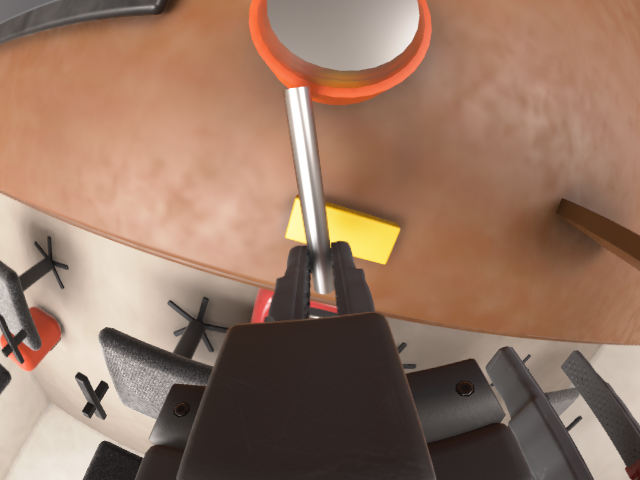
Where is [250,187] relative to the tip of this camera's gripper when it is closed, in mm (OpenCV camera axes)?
(-58, -53, 50)

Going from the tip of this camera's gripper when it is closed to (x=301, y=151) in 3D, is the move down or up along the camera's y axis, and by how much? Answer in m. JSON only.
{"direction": "up", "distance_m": 0.053}

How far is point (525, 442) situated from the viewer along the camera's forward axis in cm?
6.9

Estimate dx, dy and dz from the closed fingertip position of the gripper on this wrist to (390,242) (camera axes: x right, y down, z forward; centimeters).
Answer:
(5.9, -0.8, 5.5)

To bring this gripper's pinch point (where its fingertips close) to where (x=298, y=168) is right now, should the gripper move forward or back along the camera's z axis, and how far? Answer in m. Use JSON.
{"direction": "back", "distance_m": 0.034}

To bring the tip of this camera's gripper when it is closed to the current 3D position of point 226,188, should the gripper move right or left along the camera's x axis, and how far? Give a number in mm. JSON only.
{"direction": "left", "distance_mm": 79}

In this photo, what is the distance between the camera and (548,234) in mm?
237

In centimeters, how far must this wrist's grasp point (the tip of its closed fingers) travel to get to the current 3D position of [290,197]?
7.4

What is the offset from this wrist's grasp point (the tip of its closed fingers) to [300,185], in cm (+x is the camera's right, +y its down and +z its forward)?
(-1.0, -3.8, -2.9)

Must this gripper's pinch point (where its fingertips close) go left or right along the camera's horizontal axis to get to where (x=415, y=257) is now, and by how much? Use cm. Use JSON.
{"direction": "right", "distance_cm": 8.9}

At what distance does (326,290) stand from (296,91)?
0.116 metres

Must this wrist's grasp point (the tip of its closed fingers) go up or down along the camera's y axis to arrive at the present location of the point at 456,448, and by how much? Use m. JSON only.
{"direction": "down", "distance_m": 0.030}

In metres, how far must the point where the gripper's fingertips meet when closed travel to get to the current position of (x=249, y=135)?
0.114

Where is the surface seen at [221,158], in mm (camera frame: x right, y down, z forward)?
(-81, -67, 208)

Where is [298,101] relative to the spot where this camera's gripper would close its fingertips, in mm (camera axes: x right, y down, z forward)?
(-11, -75, -50)

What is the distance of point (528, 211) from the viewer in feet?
0.743

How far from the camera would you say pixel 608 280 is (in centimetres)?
27.0

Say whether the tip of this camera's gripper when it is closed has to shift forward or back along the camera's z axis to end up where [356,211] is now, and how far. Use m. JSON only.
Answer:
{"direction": "forward", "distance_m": 0.054}
